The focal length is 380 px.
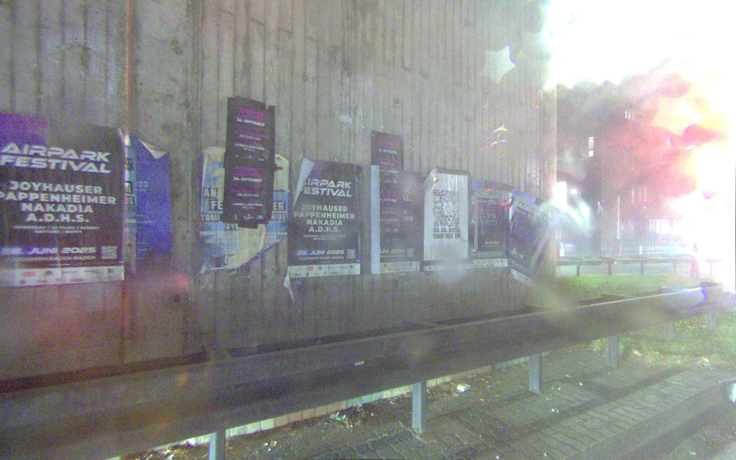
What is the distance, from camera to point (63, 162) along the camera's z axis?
204 cm

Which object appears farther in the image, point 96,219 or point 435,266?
point 435,266

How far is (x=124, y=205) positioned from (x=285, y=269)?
104cm

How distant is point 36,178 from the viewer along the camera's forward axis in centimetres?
195

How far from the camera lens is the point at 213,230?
7.98 feet

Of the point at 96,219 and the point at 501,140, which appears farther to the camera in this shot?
the point at 501,140

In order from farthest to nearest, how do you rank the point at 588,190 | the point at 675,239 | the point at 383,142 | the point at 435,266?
the point at 675,239, the point at 588,190, the point at 435,266, the point at 383,142

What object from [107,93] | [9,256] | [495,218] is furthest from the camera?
[495,218]

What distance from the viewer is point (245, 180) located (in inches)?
99.7

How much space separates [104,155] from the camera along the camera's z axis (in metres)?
2.12

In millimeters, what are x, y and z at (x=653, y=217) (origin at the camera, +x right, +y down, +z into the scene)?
(37082, -1911, 49521)

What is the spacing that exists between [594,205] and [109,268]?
4891cm

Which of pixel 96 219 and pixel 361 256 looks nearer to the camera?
pixel 96 219

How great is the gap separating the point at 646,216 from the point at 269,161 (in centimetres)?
5827

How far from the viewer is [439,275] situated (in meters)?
3.47

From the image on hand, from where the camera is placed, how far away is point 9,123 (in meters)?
1.90

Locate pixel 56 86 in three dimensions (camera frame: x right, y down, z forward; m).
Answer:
(-1.67, -0.75, 2.00)

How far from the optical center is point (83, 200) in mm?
2080

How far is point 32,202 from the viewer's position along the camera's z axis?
6.34ft

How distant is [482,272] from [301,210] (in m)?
2.03

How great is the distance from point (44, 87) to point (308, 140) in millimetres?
1488

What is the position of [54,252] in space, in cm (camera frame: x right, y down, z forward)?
(-166, 10, 198)

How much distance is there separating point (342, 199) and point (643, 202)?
57246 millimetres
